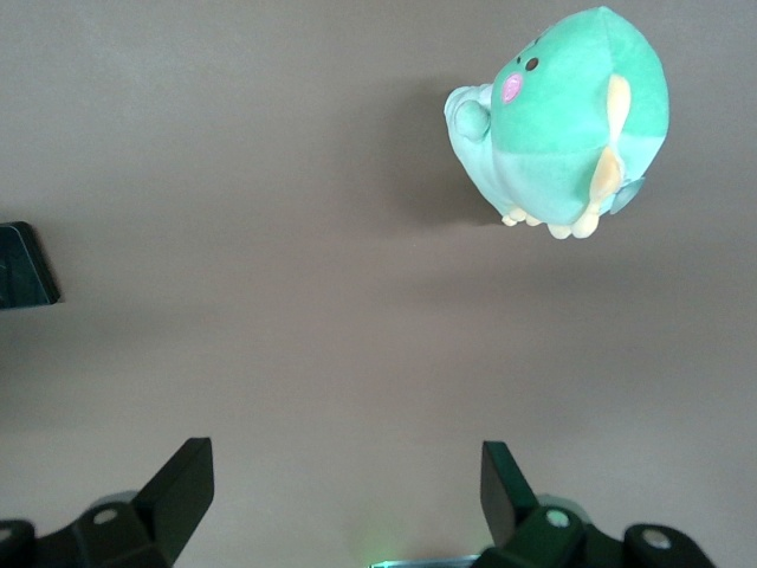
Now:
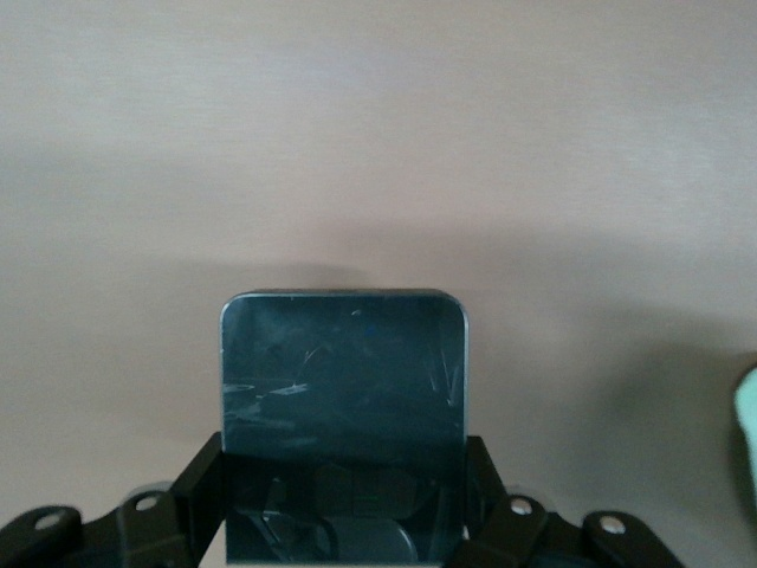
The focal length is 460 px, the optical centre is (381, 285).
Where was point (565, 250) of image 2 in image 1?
[345, 60]
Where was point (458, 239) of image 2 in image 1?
[294, 67]
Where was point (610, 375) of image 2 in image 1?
[386, 119]
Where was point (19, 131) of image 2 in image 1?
[81, 64]
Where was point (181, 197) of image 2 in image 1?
[163, 78]
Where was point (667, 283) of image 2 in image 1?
[397, 65]
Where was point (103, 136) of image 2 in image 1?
[120, 57]
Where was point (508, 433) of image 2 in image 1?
[348, 161]
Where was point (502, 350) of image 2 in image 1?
[331, 119]
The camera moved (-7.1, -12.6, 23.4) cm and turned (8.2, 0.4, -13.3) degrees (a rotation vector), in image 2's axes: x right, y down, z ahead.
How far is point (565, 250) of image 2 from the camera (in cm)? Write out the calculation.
Match in image 1: (345, 60)
Lens distortion: small
With the camera's turn undone = (345, 60) rotated by (-8.2, -0.4, 13.3) degrees = (386, 134)
Parallax in x = 386 − 565 = -179 px
Pixels from centre = 386 − 381 = 5 px
Depth = (focal length × move right − pixels from centre × move ahead) ÷ parallax = (460 × (-7.1) − 5 × 23.4) ÷ (-179) = (-3266 − 117) ÷ (-179) = -3383 ÷ (-179) = 18.9 cm
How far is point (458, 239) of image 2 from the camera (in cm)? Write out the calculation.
Match in image 1: (294, 67)
Lens distortion: small
With the camera's turn undone = (294, 67) rotated by (-8.2, -0.4, 13.3) degrees = (338, 129)
Parallax in x = 338 − 458 = -120 px
Pixels from centre = 338 − 381 = -43 px
Depth = (focal length × move right − pixels from centre × move ahead) ÷ parallax = (460 × (-7.1) − (-43) × 23.4) ÷ (-120) = (-3266 − (-1006.2)) ÷ (-120) = -2259.8 ÷ (-120) = 18.8 cm
